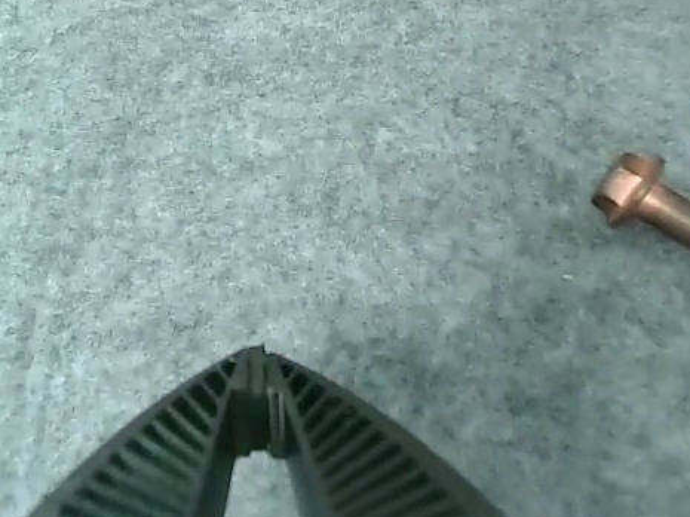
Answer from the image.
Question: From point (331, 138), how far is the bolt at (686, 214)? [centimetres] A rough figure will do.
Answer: 9

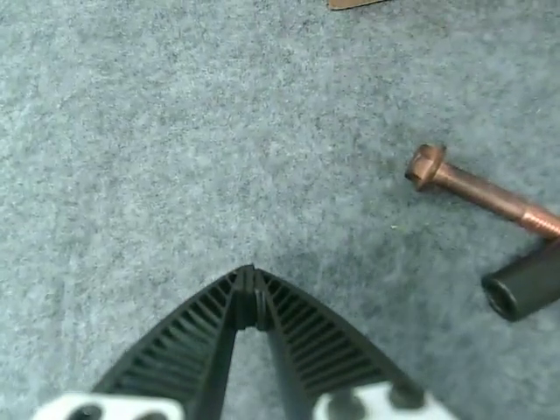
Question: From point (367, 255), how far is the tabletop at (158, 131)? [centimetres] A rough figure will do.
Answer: 11

